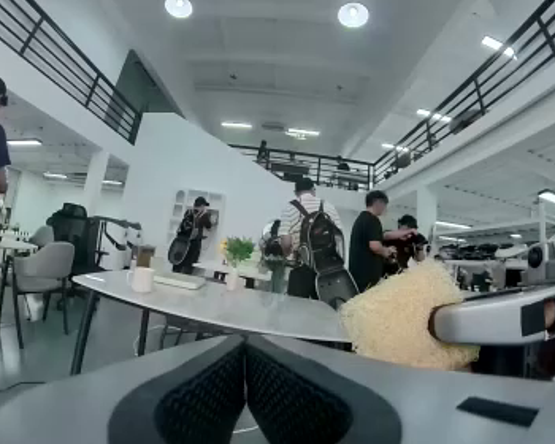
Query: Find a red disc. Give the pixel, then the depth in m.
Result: I can't spot any red disc.
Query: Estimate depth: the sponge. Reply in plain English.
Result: That's 0.16 m.
